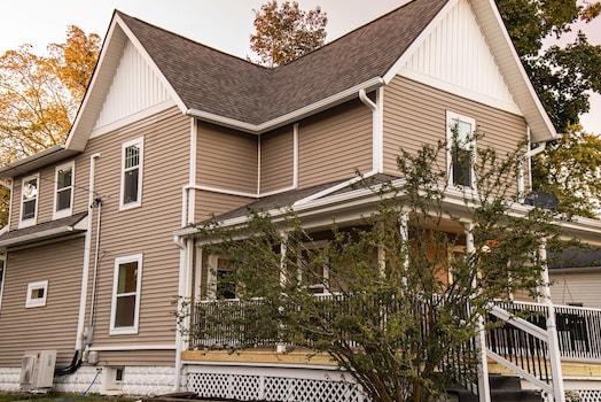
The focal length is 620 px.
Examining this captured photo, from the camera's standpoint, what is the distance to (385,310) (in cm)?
754

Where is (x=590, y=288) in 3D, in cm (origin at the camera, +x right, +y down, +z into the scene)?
(962, 292, 2055)

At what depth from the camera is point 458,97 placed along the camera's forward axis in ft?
44.9

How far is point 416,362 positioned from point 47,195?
1361 centimetres

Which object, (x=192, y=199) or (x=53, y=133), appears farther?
(x=53, y=133)

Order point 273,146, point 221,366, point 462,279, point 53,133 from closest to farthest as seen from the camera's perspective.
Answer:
point 462,279 < point 221,366 < point 273,146 < point 53,133

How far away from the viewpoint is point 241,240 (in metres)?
11.6

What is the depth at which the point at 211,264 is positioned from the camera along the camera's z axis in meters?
13.2

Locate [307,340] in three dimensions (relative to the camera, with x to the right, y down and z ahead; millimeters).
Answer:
(96, 1787, 7879)

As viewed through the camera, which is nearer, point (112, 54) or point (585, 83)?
point (112, 54)

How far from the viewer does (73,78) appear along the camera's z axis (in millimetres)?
30647

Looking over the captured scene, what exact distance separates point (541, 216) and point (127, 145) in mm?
10628

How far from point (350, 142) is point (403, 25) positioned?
3198 mm

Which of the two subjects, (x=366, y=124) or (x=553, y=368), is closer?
(x=553, y=368)

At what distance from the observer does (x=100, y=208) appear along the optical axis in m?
15.6

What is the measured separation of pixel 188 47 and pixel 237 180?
181 inches

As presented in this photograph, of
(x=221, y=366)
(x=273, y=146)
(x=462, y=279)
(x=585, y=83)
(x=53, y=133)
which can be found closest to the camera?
(x=462, y=279)

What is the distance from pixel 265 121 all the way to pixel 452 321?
8.03 metres

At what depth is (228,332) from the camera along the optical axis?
8512 millimetres

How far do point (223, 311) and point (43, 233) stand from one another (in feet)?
28.8

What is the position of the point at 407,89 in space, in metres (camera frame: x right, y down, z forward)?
(2.19, -2.28, 12.69)

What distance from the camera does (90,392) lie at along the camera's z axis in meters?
14.3

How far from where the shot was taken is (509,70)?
1465 cm
